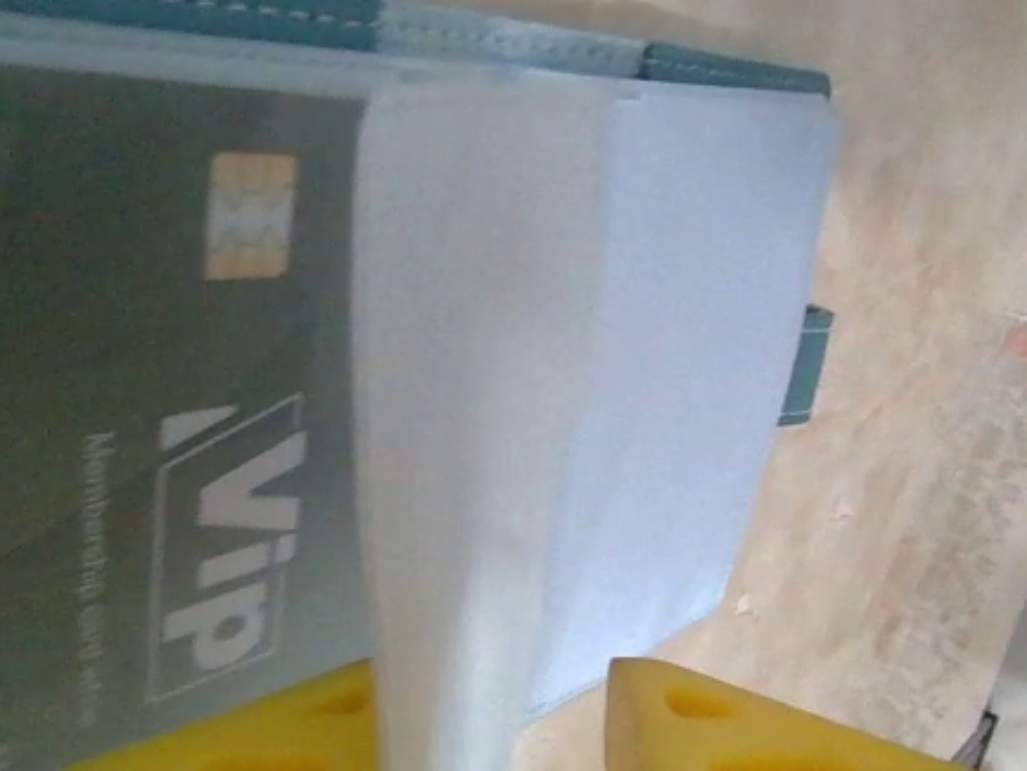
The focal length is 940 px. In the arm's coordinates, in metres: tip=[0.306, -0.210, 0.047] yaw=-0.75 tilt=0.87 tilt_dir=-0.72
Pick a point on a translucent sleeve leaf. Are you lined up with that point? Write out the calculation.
Translucent sleeve leaf: pixel (480, 378)
Where the gripper would land if it went straight down: (364, 602)
Gap right in the image ≈ 0.018 m
Gap up in the image ≈ 0.023 m
Image right, in the arm's axes = (cos(yaw), sin(yaw)) = (cos(-0.75), sin(-0.75)) = (0.732, -0.682)
Image up, in the arm's axes = (-sin(yaw), cos(yaw)) = (0.682, 0.732)
Move = gap right × image right + gap up × image up = 0.018 × (0.732, -0.682) + 0.023 × (0.682, 0.732) = (0.029, 0.005) m
Goal = tip + move = (0.306, -0.210) + (0.029, 0.005) = (0.335, -0.205) m
Length of the move = √(0.029² + 0.005²) = 0.029 m
Lined up (within 0.02 m)? 0.029 ≥ 0.02, so no
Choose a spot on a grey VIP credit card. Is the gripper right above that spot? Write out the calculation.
Grey VIP credit card: pixel (124, 425)
Where the gripper would land if it went straight down: (364, 602)
Gap right in the image ≈ -0.024 m
Gap up in the image ≈ 0.033 m
Image right, in the arm's axes = (cos(yaw), sin(yaw)) = (cos(-0.75), sin(-0.75)) = (0.732, -0.682)
Image up, in the arm's axes = (-sin(yaw), cos(yaw)) = (0.682, 0.732)
Move = gap right × image right + gap up × image up = -0.024 × (0.732, -0.682) + 0.033 × (0.682, 0.732) = (0.005, 0.041) m
Goal = tip + move = (0.306, -0.210) + (0.005, 0.041) = (0.311, -0.169) m
Length of the move = √(0.005² + 0.041²) = 0.041 m
Lined up (within 0.02 m)? 0.041 ≥ 0.02, so no
